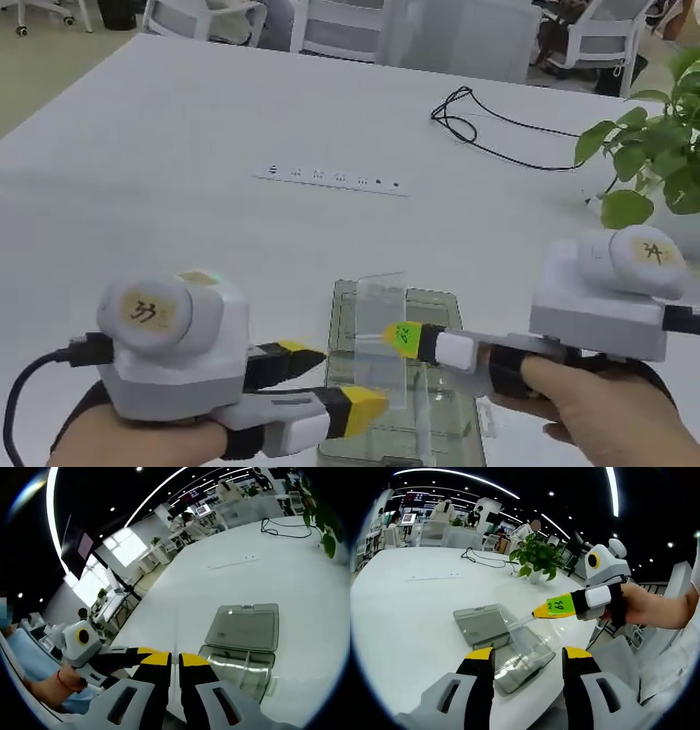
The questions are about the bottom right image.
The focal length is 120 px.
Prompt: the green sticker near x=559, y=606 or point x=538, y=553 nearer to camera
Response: green sticker near x=559, y=606

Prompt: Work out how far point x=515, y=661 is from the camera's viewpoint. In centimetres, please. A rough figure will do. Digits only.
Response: 24

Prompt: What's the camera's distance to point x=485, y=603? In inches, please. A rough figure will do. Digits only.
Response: 15

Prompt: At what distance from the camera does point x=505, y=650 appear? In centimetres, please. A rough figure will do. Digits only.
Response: 26

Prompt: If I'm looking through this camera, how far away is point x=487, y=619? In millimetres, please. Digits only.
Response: 299

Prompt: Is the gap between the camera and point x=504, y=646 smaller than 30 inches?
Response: yes

